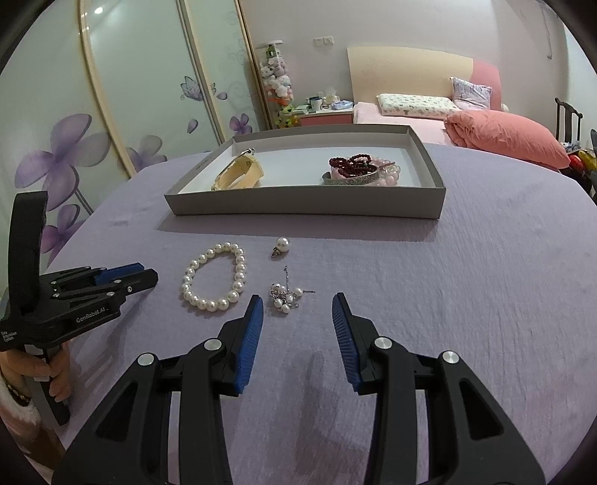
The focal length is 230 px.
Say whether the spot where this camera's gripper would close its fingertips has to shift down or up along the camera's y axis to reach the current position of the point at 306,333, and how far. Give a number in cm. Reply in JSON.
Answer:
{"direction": "down", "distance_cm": 2.3}

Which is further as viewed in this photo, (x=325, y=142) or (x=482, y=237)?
(x=325, y=142)

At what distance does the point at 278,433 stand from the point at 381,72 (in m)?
2.23

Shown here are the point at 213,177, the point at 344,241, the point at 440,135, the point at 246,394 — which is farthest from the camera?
the point at 440,135

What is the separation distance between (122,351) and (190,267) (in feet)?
0.35

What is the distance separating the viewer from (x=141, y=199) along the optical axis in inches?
14.84

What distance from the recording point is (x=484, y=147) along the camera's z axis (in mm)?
723

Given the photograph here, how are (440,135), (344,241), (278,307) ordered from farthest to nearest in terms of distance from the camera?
(440,135), (344,241), (278,307)

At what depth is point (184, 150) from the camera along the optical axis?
118.4 cm

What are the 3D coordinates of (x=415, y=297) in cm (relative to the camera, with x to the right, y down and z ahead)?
(8.2, 3.9, 14.3)

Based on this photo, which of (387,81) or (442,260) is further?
(387,81)

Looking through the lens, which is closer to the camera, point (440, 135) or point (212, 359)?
point (212, 359)

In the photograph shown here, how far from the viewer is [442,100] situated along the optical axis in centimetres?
134.9

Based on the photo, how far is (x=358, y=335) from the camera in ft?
0.27

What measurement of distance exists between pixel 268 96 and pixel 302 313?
2.20 m

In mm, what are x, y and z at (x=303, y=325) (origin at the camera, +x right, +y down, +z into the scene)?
(3, 55, 146)

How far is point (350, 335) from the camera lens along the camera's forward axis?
0.08 meters

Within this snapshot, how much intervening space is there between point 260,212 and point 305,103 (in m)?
2.12

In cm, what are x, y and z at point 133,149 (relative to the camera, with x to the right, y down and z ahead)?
(-79.4, -44.5, 83.2)

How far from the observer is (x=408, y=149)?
30.5cm

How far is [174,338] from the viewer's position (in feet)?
0.50

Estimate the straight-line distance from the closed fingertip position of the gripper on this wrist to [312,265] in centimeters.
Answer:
5.8

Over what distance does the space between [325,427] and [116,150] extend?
1132 mm

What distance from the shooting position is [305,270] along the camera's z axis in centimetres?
18.1

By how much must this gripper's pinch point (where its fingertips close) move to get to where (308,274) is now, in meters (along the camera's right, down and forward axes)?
(0.007, -0.012, 0.048)

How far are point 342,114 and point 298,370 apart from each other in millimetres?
1916

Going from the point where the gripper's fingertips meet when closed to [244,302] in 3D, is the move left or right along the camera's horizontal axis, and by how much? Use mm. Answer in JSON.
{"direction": "left", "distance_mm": 42}
